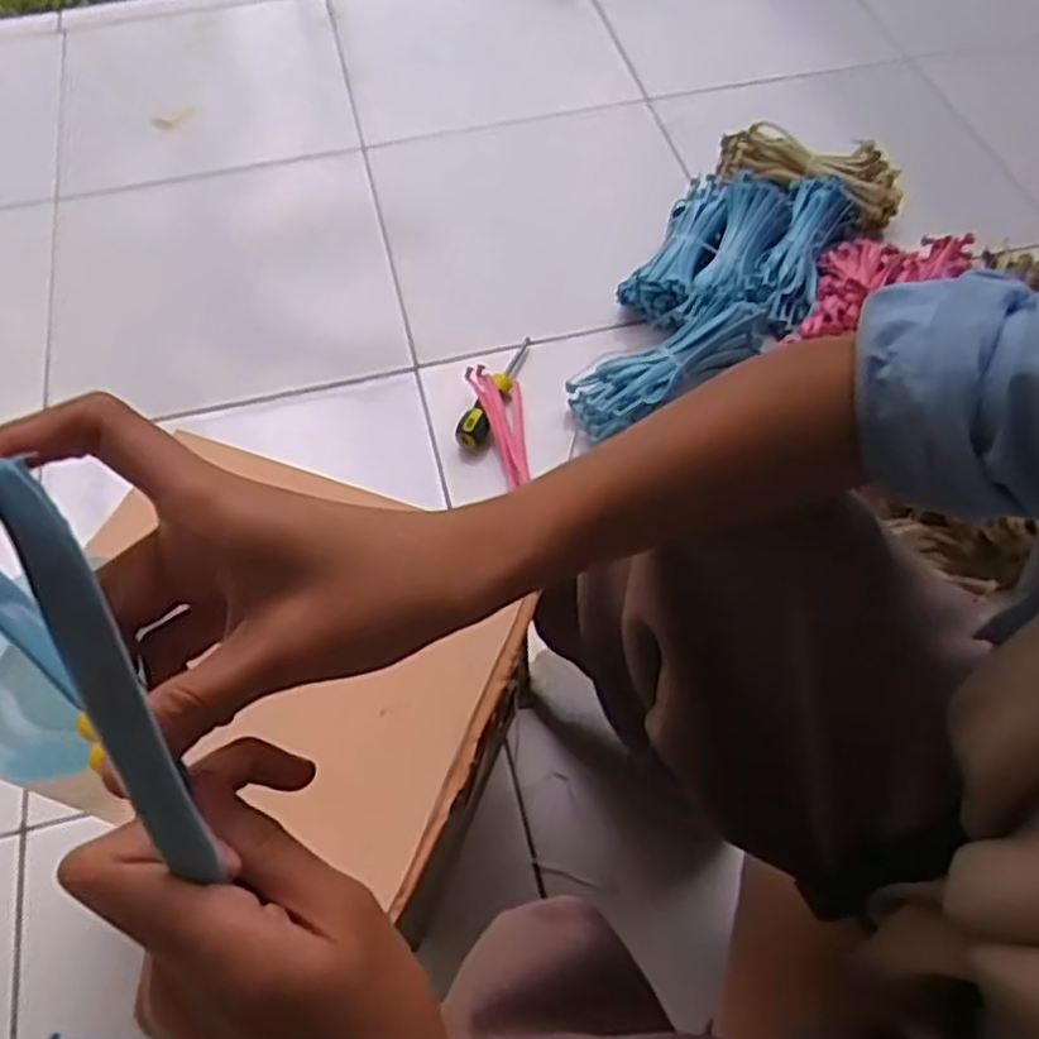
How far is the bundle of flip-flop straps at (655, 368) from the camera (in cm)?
86.7
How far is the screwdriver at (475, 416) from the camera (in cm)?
90.8
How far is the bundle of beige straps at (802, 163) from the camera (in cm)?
103.5
